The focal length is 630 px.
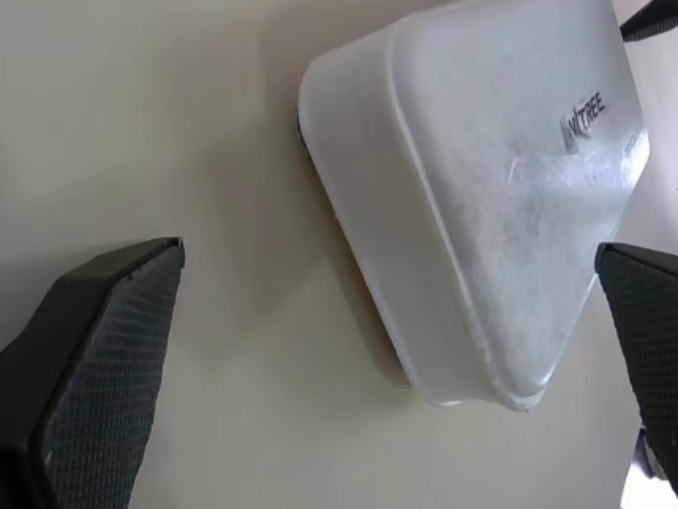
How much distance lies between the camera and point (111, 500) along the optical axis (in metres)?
0.07

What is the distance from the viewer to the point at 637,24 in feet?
1.04

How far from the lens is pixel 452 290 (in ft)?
0.38

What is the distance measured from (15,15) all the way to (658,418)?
108 mm

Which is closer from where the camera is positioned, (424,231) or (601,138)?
(424,231)

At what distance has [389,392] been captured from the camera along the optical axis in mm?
142

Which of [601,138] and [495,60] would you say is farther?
[601,138]

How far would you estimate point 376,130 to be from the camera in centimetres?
10.8

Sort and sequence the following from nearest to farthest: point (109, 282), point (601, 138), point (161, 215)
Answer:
point (109, 282)
point (161, 215)
point (601, 138)

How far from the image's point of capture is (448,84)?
0.375ft

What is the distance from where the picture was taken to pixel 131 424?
80mm

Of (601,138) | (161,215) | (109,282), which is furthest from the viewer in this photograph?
(601,138)

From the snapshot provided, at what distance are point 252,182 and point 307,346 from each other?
0.112ft

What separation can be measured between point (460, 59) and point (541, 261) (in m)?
0.05

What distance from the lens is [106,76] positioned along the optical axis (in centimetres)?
9.9

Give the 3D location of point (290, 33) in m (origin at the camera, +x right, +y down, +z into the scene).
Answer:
(-0.011, -0.048, 0.133)

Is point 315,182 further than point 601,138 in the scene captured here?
No

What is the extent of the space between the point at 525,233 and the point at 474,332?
1.02 inches

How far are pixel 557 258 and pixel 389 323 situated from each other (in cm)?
4.4

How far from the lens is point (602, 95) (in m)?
0.20

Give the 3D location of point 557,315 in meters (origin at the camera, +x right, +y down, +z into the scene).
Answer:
(0.049, 0.014, 0.140)

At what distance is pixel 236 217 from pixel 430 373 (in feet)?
0.17

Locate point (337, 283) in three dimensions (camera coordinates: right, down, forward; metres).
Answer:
(0.000, 0.006, 0.133)
